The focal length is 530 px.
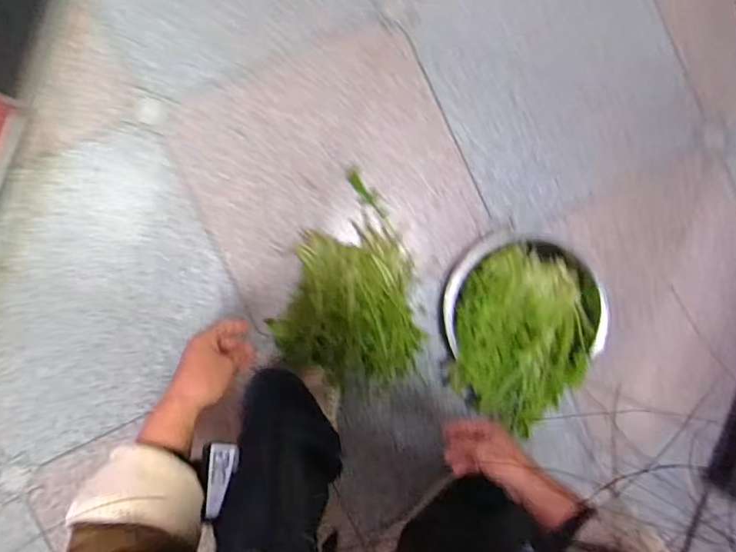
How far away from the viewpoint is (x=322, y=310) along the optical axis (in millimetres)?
1057

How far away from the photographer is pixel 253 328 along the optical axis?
1.135 metres

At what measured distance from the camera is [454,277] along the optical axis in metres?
1.072

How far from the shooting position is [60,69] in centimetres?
107.8

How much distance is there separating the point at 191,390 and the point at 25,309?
29.58 inches

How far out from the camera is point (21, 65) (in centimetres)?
107.8

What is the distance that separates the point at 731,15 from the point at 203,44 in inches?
47.44

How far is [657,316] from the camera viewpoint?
4.029 feet

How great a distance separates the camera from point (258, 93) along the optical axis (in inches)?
44.50

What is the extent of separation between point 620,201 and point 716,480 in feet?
2.184

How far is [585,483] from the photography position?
1.206m

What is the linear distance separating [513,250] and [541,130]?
28.2cm

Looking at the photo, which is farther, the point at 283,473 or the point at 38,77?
the point at 38,77

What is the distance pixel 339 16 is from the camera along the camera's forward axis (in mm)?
1128

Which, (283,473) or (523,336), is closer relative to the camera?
(283,473)

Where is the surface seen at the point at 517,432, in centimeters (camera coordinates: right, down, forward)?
(30.1, 31.3, 105.4)

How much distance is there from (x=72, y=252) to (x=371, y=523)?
83.5 cm

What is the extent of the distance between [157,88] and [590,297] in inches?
38.88

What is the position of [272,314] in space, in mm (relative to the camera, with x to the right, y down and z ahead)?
(-201, 81, 1137)

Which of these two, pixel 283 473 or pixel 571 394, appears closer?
pixel 283 473

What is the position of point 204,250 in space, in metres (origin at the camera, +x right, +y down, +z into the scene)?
(-0.336, -0.053, 1.117)
